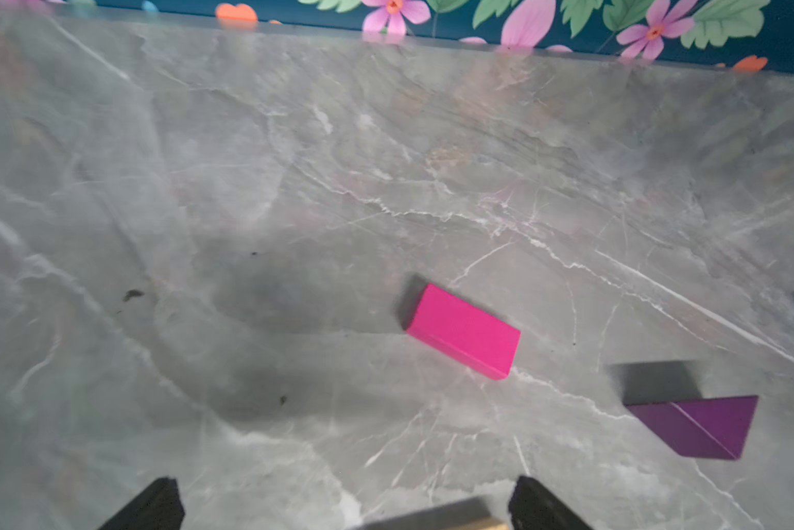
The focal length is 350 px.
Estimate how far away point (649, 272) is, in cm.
24.6
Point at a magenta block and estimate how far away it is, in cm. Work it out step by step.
Position in the image: (451, 326)
Edge pixels: (418, 308), (513, 358)
Span in the image = √((513 - 418)² + (358 - 308)²) = 107 px
Real span ≈ 6.0 cm
Depth = focal length · real span / span in the image = 350 · 6.0 / 107 = 19.6 cm
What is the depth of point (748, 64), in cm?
33.5
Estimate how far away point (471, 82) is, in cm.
28.6
